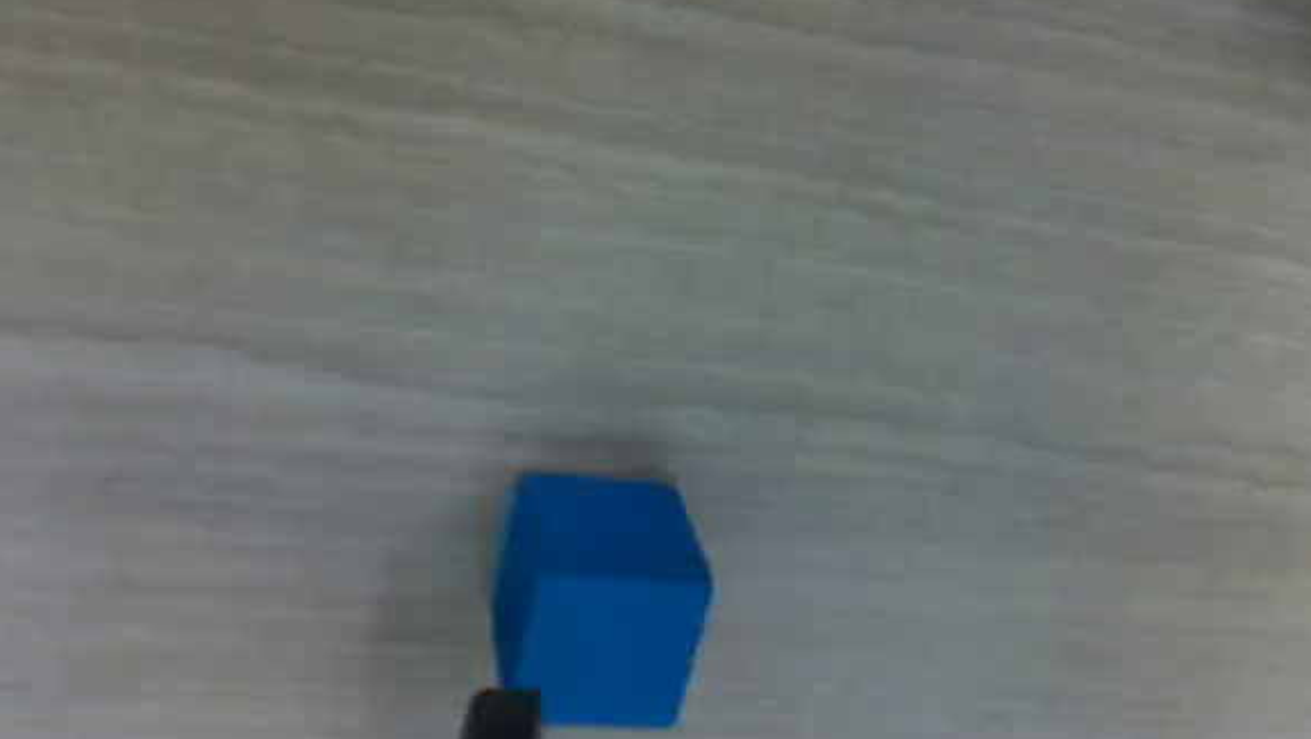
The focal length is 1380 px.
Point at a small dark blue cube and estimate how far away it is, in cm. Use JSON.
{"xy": [600, 592], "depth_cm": 18.9}
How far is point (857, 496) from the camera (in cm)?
22.4
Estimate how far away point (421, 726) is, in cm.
22.5
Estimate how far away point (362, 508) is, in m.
0.207
